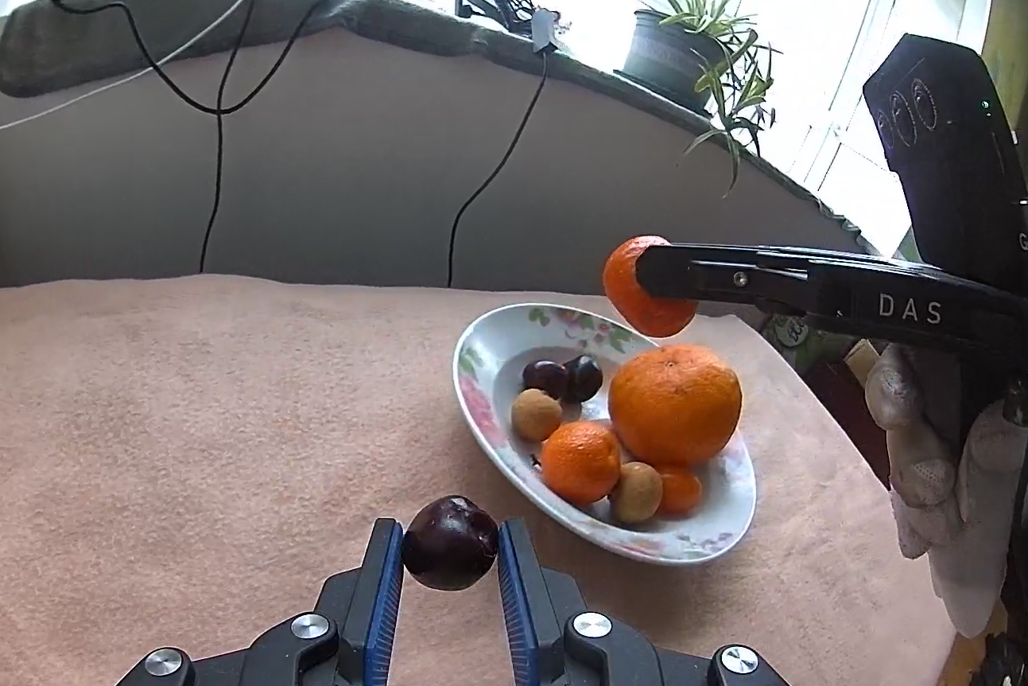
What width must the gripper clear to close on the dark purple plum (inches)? It measures about 0.9 in.
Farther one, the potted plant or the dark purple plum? I'd go with the potted plant.
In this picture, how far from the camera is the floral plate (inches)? About 9.8 in.
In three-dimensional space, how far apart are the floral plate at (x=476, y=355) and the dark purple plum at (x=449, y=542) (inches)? I'd say 5.9 in.
